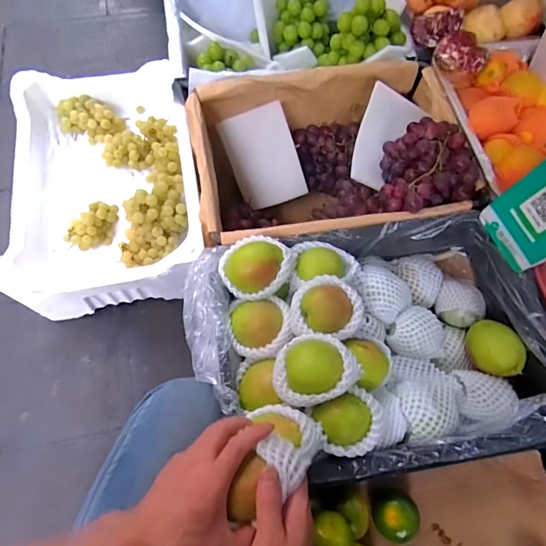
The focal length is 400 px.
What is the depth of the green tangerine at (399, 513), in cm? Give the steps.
Edge pixels: (396, 490), (396, 543)
Actual size ≈ 7.3 cm
Apparent size = 543 − 490 = 53 px
Distance = focal length × actual size ÷ apparent size = 400 × 7.3 ÷ 53 = 55.1 cm
